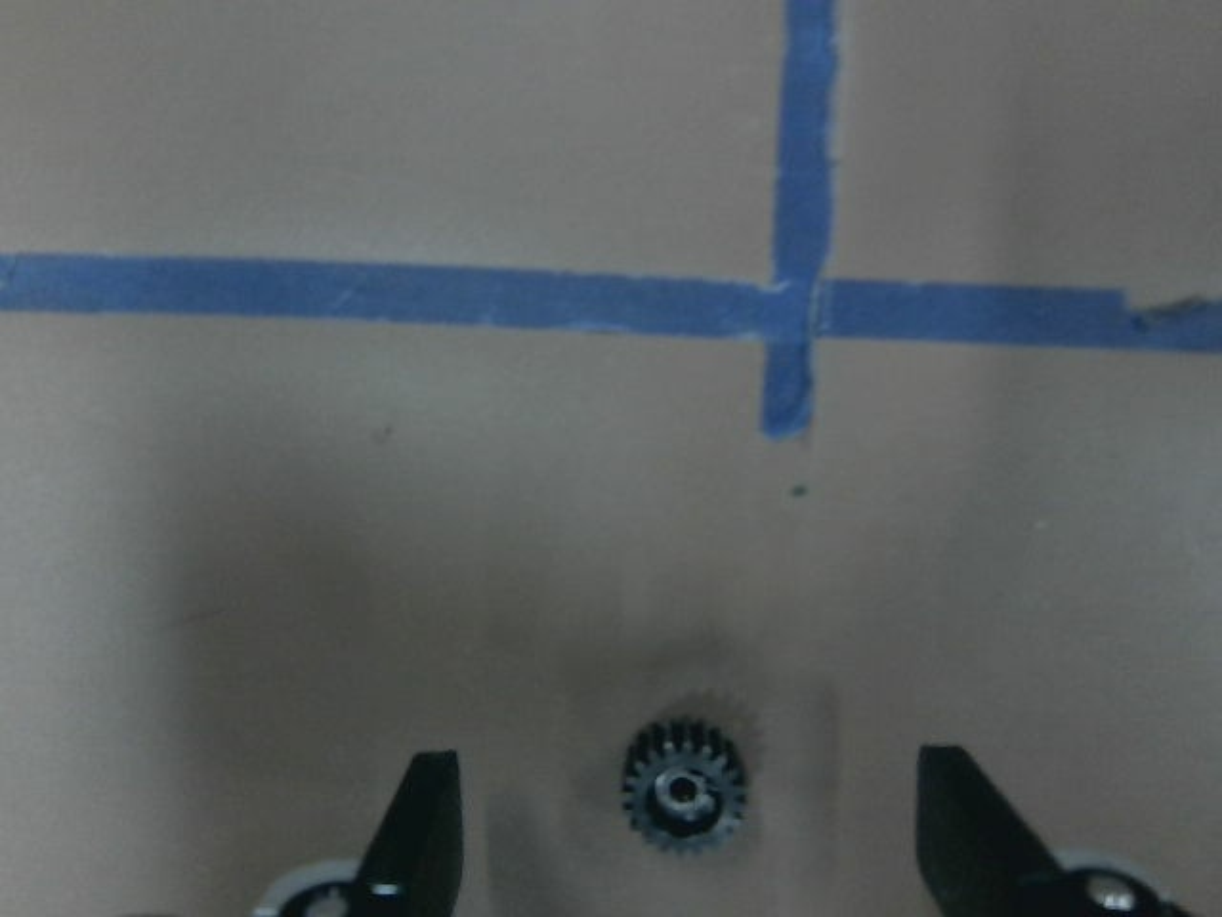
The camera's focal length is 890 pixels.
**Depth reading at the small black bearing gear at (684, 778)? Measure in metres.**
Seen from the camera, the small black bearing gear at (684, 778) lies at a depth of 0.159 metres.

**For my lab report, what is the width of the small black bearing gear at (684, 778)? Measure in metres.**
The real-world width of the small black bearing gear at (684, 778) is close to 0.022 metres.

